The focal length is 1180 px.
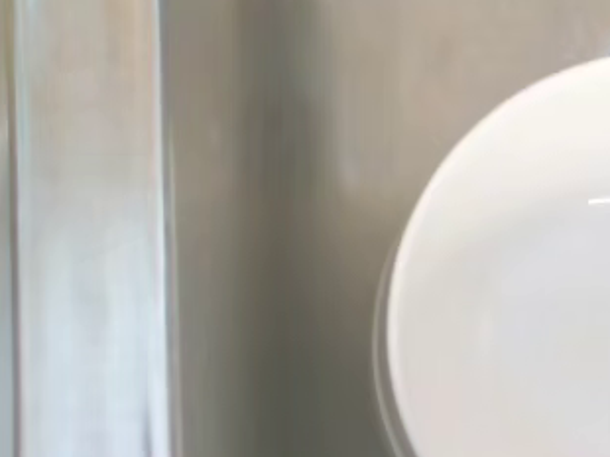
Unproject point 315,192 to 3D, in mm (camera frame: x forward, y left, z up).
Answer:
(413, -4, 13)

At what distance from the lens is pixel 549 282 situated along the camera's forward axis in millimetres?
320

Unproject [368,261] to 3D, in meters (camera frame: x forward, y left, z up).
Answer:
(0.411, -0.022, -0.011)

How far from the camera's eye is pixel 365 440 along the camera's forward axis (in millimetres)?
404

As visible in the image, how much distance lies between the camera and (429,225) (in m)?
0.31

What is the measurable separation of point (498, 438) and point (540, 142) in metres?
0.08

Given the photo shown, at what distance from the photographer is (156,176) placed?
222 mm

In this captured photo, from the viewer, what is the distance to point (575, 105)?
311 millimetres

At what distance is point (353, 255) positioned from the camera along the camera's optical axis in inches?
16.20

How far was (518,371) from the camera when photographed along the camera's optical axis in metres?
0.32

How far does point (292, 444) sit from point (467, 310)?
11.1 cm

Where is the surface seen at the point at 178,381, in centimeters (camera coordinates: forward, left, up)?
(22.0, 2.4, -2.9)

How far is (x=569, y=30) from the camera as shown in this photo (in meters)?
0.42

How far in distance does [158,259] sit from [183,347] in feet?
0.06

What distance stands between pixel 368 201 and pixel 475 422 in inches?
4.81

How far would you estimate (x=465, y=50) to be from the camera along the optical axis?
418 millimetres

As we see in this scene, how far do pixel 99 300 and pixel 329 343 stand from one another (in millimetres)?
197
